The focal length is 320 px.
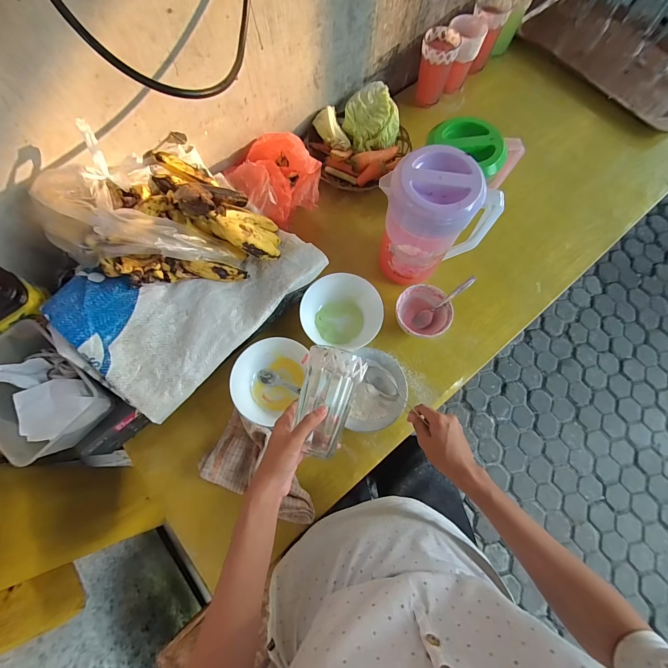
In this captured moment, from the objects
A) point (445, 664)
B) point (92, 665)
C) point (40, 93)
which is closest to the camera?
point (445, 664)

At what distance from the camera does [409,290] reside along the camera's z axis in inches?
22.62

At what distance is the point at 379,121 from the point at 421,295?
376 mm

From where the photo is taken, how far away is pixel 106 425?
1.566ft

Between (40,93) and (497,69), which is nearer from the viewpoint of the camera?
(40,93)

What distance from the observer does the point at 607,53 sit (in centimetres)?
85.2

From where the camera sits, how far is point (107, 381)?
427 mm

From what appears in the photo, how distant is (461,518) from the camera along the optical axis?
58.9 centimetres

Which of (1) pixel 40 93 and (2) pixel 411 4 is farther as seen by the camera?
(2) pixel 411 4

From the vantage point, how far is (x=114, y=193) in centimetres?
44.2

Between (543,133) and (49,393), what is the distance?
110.1 centimetres

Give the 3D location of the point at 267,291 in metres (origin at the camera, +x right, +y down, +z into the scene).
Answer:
(-0.103, -0.066, 0.501)

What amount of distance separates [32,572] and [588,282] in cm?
201.7

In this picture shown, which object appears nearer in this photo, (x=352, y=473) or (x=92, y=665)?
(x=352, y=473)

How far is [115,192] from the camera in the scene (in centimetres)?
44.5

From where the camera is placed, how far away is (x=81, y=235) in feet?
1.398

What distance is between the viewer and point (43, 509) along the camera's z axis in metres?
0.599

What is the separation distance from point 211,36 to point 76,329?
44.2 centimetres

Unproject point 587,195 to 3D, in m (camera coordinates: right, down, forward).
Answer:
(0.541, -0.295, 0.689)

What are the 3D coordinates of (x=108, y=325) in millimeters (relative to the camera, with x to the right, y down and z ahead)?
(-304, -11, 435)

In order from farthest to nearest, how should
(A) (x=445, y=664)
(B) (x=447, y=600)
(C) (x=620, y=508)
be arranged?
(C) (x=620, y=508)
(B) (x=447, y=600)
(A) (x=445, y=664)

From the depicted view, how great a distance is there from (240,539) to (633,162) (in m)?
1.048

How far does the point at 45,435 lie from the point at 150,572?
0.801 meters
